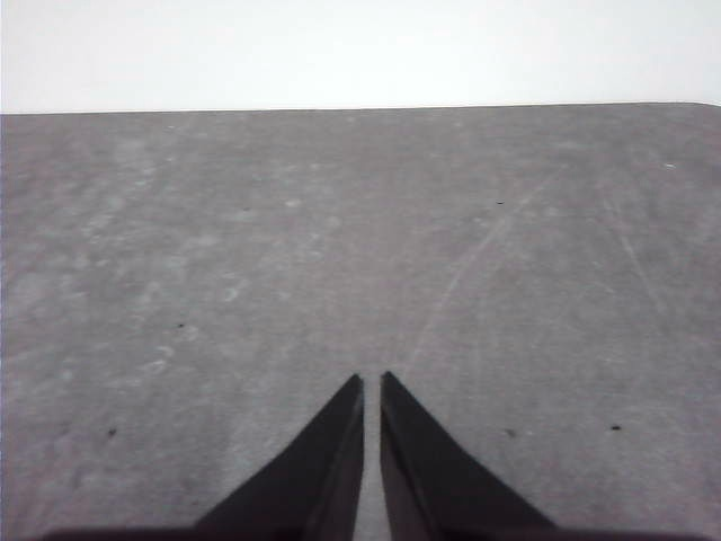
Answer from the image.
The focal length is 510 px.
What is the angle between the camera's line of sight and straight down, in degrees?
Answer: 55 deg
